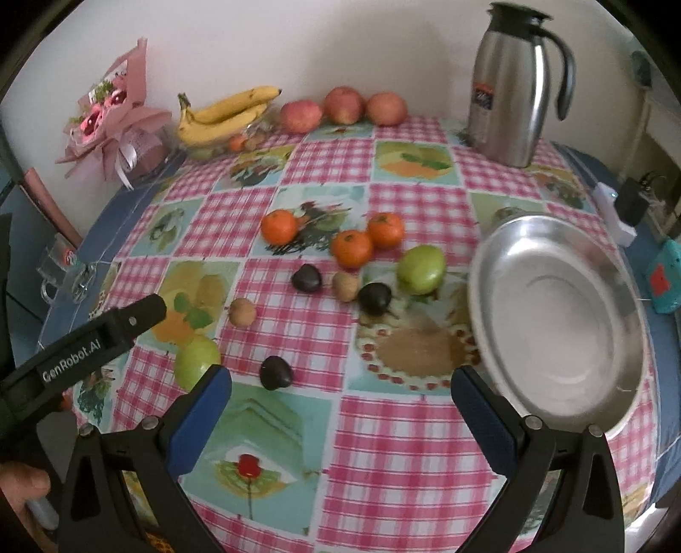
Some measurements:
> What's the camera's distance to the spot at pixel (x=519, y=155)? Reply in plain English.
Around 0.290 m.
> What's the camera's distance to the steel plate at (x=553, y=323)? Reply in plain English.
Around 0.186 m.
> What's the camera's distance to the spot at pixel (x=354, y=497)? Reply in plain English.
Around 0.144 m.
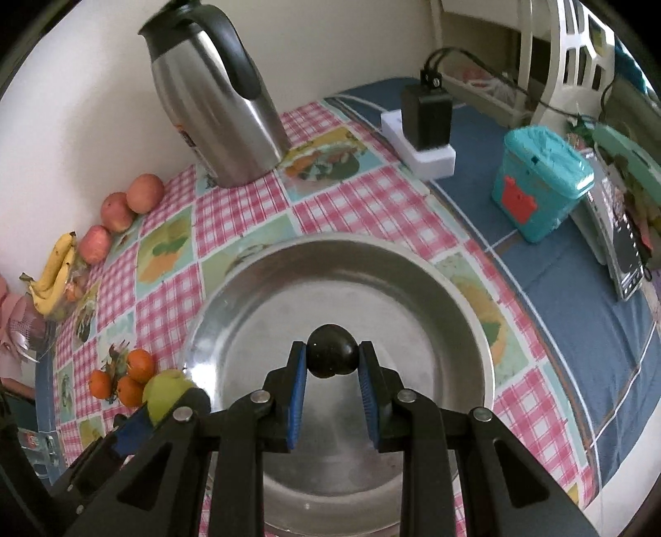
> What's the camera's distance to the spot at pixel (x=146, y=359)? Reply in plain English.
Around 0.209 m.
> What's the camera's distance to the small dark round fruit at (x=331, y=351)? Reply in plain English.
Around 0.113 m.
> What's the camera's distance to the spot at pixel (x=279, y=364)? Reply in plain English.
Around 0.197 m.
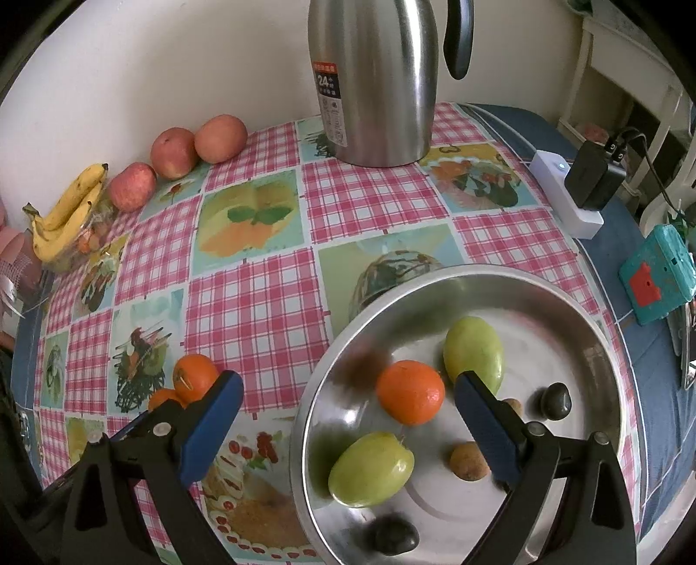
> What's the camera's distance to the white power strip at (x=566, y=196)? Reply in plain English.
Around 0.192 m.
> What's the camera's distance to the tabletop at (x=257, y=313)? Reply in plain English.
Around 0.199 m.
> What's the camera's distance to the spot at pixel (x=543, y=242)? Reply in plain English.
Around 0.200 m.
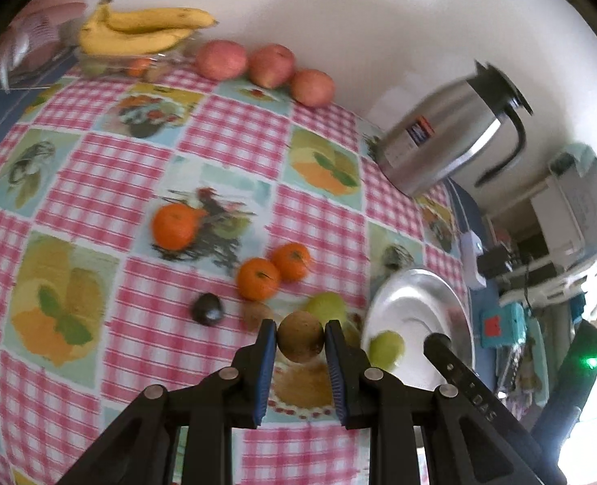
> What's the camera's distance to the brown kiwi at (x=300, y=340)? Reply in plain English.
Around 0.106 m.
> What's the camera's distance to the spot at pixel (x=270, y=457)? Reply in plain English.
Around 0.156 m.
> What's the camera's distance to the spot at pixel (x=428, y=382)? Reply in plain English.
Around 0.265 m.
